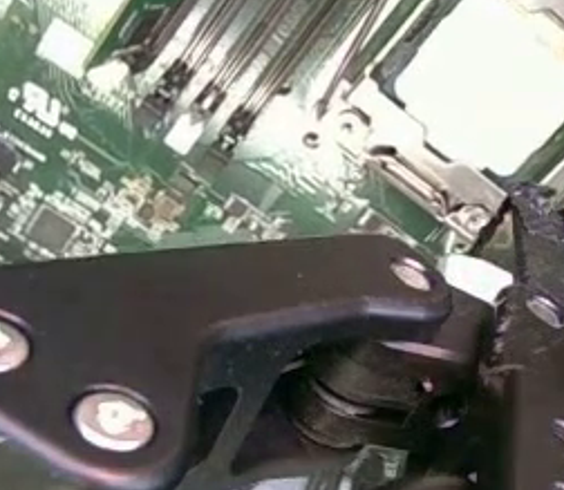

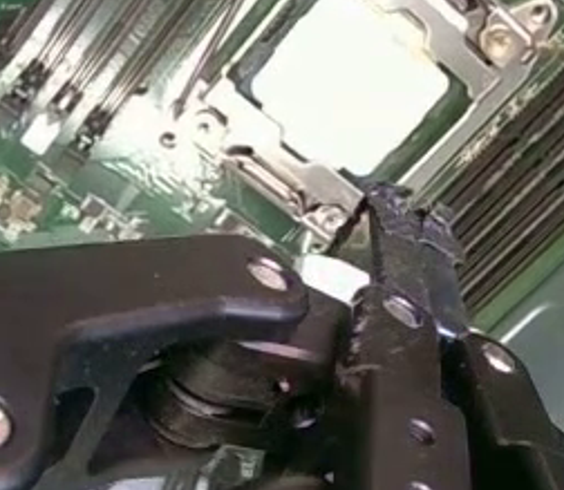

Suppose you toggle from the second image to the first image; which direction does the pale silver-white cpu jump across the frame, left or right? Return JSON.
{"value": "right"}
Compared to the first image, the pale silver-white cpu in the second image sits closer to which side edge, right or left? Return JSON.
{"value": "left"}
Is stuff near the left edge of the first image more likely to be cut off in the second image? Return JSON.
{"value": "yes"}
